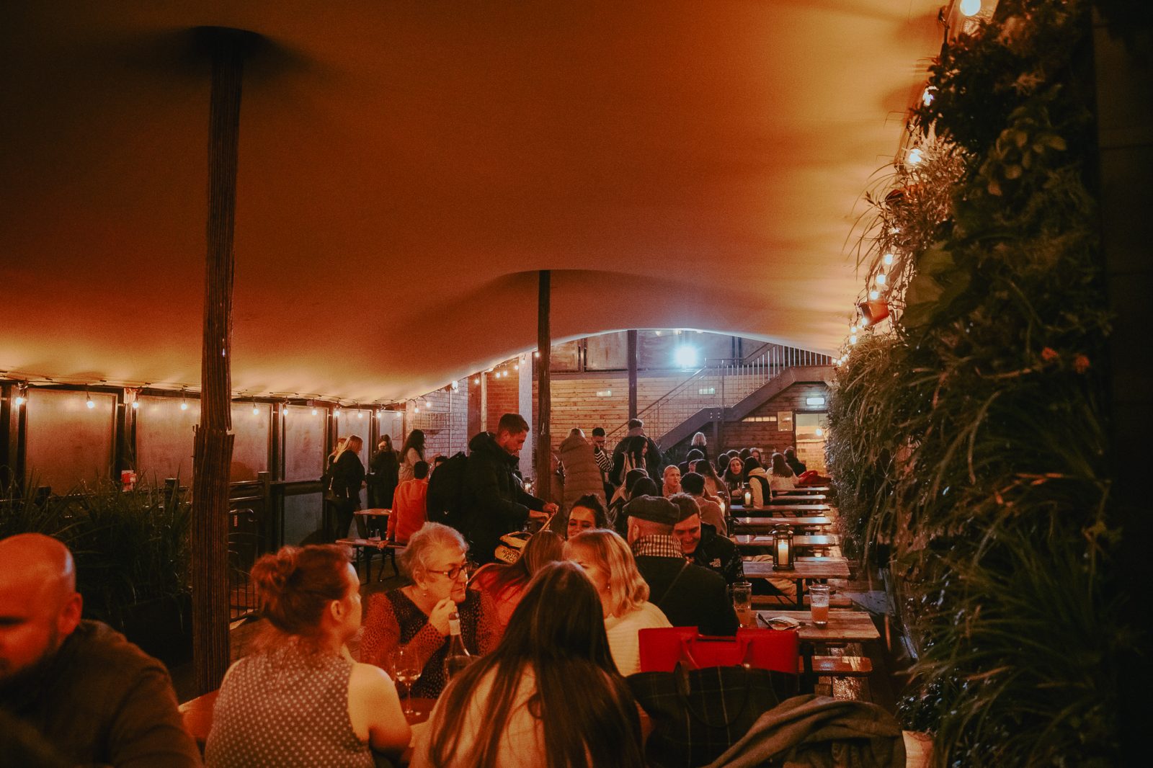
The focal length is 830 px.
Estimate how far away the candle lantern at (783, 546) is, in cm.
581.2
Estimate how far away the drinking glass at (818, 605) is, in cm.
400.0
